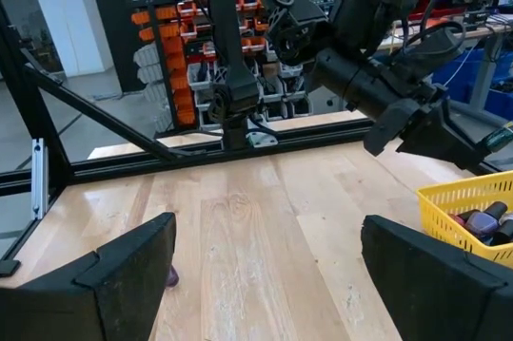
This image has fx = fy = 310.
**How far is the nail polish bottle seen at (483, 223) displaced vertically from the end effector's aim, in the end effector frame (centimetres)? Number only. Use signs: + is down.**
+12.1

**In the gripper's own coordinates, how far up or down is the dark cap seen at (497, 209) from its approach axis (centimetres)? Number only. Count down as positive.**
+11.5

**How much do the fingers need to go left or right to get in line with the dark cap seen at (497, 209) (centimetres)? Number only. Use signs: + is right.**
+30.5

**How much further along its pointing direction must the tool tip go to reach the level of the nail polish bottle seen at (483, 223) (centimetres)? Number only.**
20.8

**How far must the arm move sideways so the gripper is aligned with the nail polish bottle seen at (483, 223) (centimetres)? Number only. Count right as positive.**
+27.1

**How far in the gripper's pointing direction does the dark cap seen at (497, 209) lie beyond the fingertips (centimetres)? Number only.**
23.2

